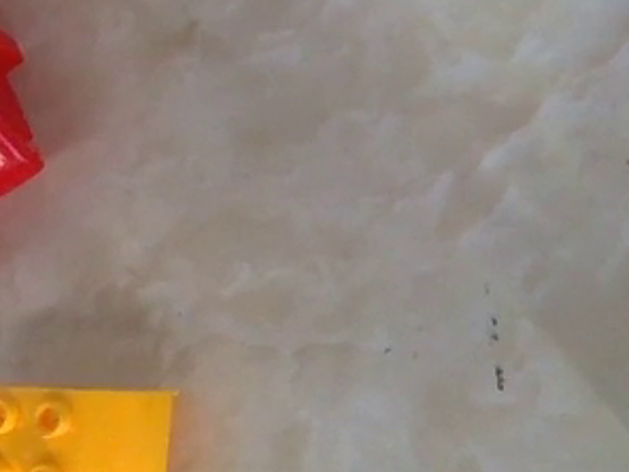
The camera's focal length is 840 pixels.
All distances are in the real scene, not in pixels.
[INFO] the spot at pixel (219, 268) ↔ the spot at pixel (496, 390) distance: 9.3 cm.
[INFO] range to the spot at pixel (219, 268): 27.1 cm.
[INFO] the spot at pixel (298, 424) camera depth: 25.6 cm.
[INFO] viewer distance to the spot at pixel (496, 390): 24.1 cm.
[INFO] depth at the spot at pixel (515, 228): 24.6 cm.
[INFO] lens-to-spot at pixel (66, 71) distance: 29.9 cm.
